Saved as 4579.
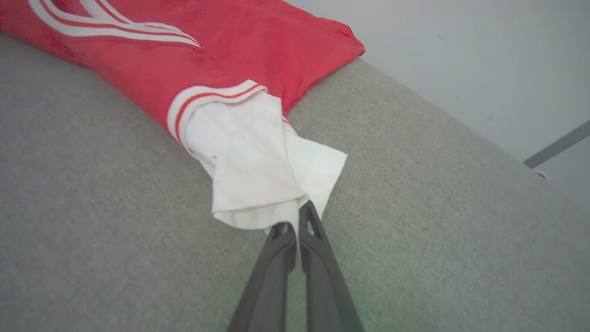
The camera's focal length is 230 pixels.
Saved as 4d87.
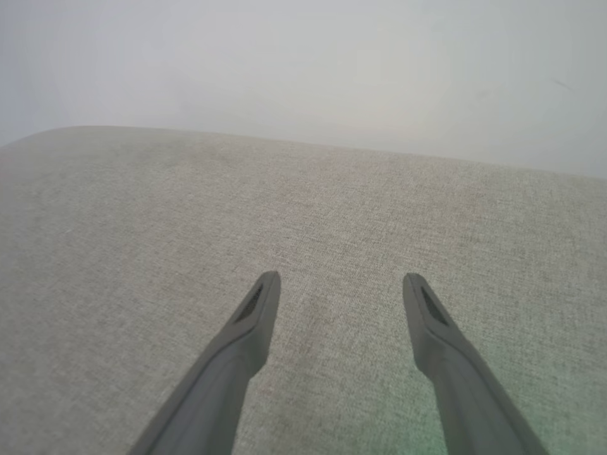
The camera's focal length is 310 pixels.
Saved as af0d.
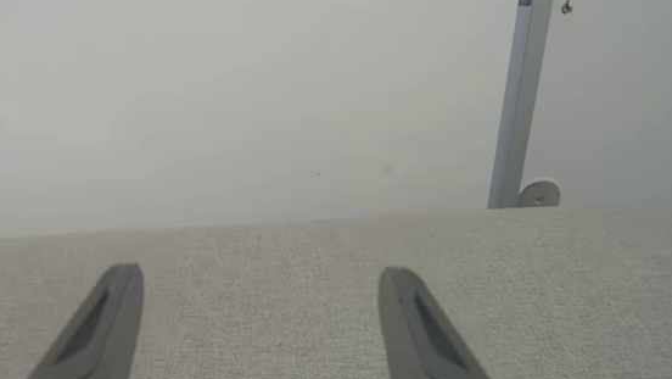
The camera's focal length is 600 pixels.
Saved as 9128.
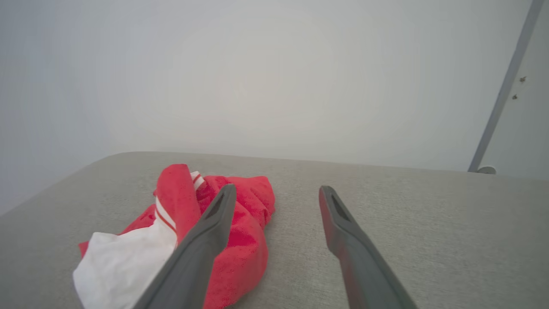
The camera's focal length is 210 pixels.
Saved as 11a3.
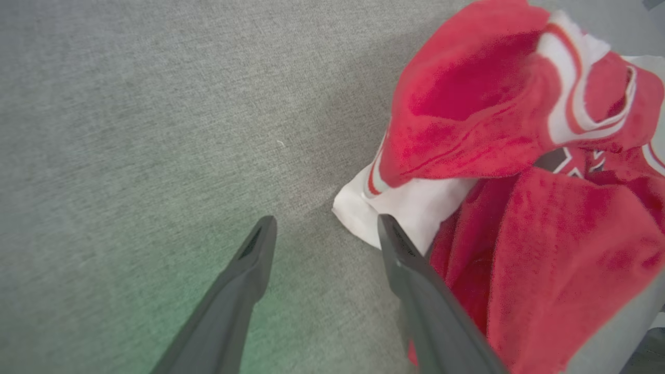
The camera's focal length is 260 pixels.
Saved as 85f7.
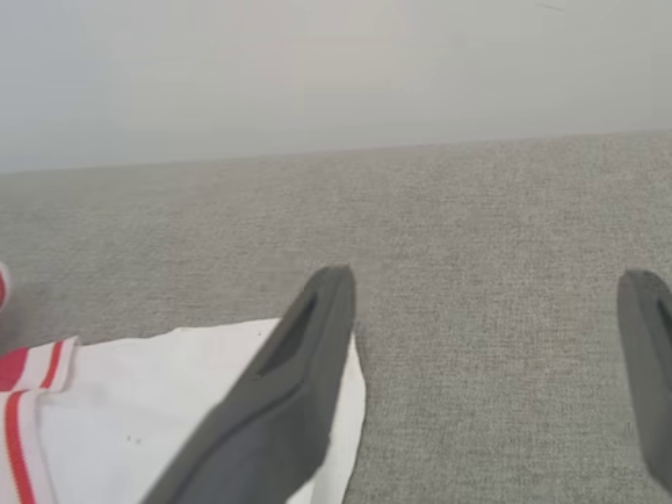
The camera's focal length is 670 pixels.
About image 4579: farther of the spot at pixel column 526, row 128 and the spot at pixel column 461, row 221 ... spot at pixel column 526, row 128
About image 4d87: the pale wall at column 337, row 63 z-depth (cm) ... 37.7
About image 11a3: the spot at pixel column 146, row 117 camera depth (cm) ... 12.6
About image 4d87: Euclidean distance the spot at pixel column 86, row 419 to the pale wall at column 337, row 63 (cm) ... 39.1
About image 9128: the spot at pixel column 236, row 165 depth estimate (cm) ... 44.0
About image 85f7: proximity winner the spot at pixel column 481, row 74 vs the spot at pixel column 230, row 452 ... spot at pixel column 230, row 452
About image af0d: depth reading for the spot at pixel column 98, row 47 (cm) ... 47.6
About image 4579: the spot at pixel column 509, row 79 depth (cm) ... 34.0
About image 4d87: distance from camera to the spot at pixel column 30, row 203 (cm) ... 27.7
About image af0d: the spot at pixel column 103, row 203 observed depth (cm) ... 54.6
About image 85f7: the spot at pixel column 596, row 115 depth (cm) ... 48.3
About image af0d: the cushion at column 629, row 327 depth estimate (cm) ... 32.3
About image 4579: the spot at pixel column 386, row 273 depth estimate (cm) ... 14.8
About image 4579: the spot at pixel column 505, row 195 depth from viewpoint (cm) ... 21.5
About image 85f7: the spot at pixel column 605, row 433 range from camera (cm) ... 19.6
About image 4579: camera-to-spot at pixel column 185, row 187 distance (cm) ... 15.2
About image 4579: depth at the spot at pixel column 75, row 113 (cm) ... 16.7
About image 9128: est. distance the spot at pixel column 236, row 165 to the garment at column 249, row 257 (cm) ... 27.5
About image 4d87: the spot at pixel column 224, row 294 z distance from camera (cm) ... 15.9
